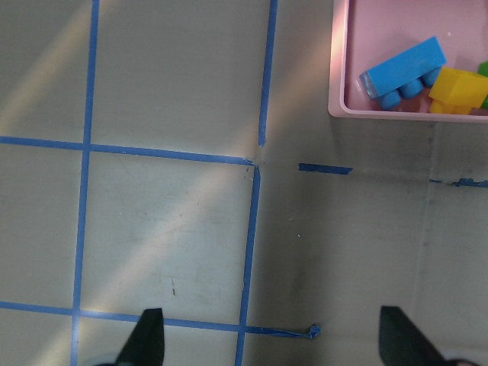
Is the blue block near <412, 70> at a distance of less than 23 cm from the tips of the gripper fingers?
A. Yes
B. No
B. No
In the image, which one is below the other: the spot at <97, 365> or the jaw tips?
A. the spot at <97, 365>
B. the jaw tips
A. the spot at <97, 365>
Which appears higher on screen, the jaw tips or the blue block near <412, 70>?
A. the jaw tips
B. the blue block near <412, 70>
B. the blue block near <412, 70>
